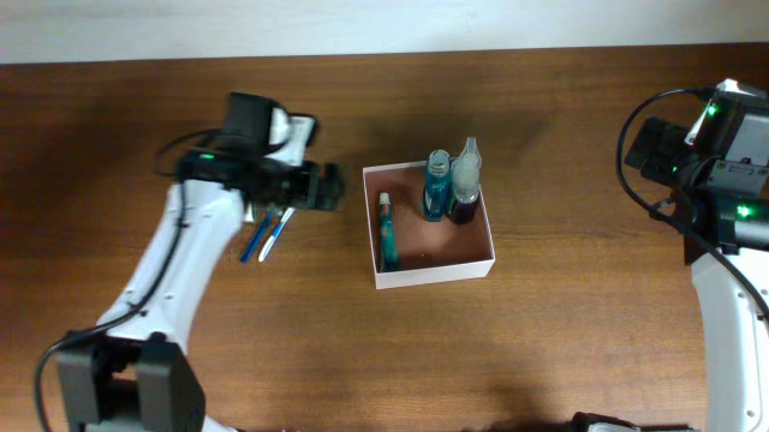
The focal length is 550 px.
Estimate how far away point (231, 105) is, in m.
0.623
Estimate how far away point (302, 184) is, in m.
0.730
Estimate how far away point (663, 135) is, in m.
0.634
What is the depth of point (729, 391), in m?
0.424
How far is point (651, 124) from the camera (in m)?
0.653
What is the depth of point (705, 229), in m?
0.485
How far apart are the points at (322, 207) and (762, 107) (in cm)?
50.0
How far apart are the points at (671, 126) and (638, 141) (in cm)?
4.1
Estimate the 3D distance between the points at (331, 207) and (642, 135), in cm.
39.9
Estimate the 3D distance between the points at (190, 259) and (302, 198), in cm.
25.9
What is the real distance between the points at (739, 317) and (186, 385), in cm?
44.8
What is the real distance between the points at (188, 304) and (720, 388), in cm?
44.4
